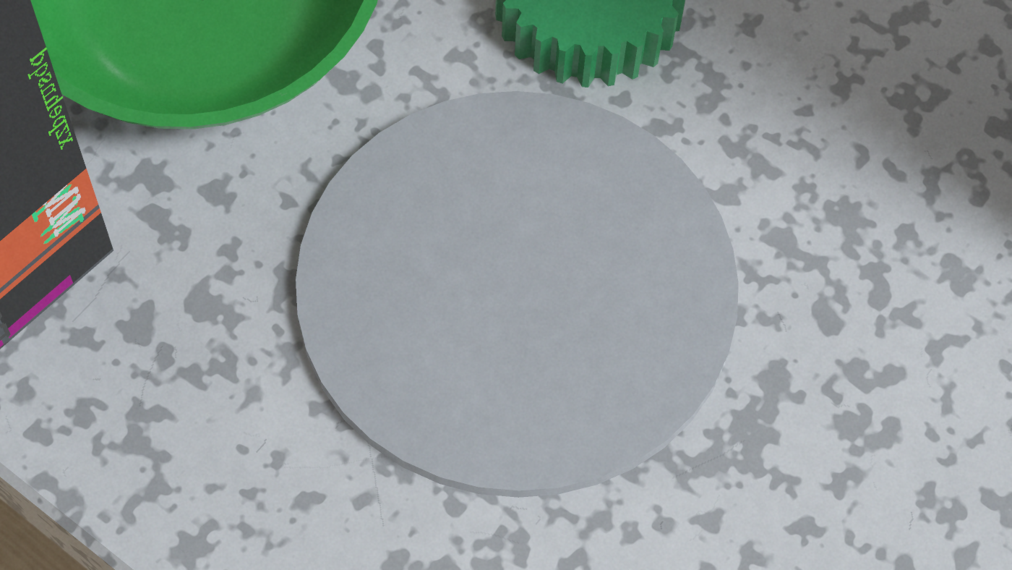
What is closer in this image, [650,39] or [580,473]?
[580,473]

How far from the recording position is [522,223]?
0.434 meters

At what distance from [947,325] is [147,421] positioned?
0.556 feet

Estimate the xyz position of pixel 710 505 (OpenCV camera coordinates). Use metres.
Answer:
(0.042, 0.045, 0.411)

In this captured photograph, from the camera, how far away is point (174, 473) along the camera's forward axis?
0.411 m

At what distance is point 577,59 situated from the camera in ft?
1.470

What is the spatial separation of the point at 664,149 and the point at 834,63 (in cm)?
4.7

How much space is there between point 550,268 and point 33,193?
10.9 centimetres

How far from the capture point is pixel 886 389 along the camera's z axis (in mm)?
423

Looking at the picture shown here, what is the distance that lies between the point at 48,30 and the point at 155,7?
2.6 cm

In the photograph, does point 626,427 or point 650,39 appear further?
point 650,39

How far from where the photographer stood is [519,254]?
16.95 inches

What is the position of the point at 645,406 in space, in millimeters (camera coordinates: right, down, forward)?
(29, 25, 416)

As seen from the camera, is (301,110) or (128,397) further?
(301,110)

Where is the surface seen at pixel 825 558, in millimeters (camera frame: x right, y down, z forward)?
(64, 55, 407)

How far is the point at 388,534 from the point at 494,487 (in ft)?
0.076

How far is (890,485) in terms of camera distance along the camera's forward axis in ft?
1.359

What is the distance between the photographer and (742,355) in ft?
1.398

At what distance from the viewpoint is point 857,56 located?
18.07 inches

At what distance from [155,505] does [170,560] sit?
0.012 meters

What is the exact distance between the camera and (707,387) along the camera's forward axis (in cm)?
41.8
